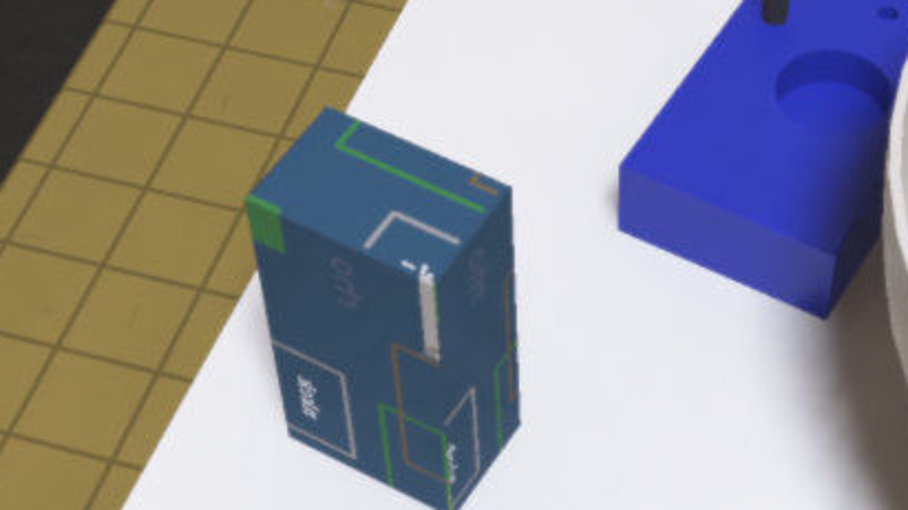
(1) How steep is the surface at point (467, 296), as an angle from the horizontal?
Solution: 90°
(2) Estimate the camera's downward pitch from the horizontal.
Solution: 51°
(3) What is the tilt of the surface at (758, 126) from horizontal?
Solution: 0°
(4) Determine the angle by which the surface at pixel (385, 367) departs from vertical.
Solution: 0°
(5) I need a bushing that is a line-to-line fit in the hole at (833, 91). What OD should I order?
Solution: 1 inch
